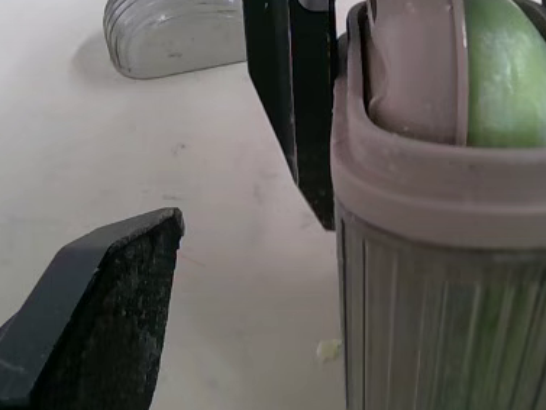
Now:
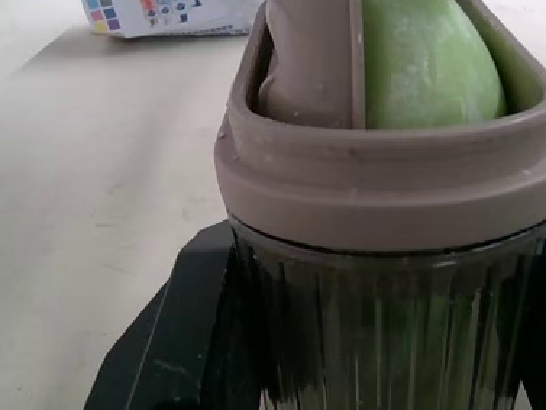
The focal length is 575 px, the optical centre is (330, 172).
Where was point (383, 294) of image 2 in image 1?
on the gripper
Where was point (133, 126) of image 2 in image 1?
[193, 63]
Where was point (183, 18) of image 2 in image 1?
out of view
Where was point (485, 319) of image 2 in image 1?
on the gripper
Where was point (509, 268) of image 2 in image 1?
on the gripper
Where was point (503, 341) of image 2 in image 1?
on the gripper
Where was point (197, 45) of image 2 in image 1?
out of view
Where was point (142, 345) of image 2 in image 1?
on the gripper
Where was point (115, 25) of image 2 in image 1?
out of view
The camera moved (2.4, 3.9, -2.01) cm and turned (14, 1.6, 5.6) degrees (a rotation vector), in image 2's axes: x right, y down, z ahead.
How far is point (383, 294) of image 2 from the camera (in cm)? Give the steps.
Same point in image 1: it moves with the camera, so can't triangulate
Depth ≈ 6.2 cm
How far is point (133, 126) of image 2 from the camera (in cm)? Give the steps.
Same point in image 1: (193, 63)
Lens distortion: small
With the camera's turn undone = (193, 63) rotated by (-14, -1.6, -5.6) degrees = (175, 219)
Parallax in y = 219 − 126 = 93 px
Pixels from centre = 219 − 172 = 47 px
Depth = (focal length × move down − pixels from centre × move ahead) / parallax = (575 × 3.9 − 47 × (-2.01)) / 93 = (2242.5 − (-94.47)) / 93 = 2336.97 / 93 = 25.1 cm
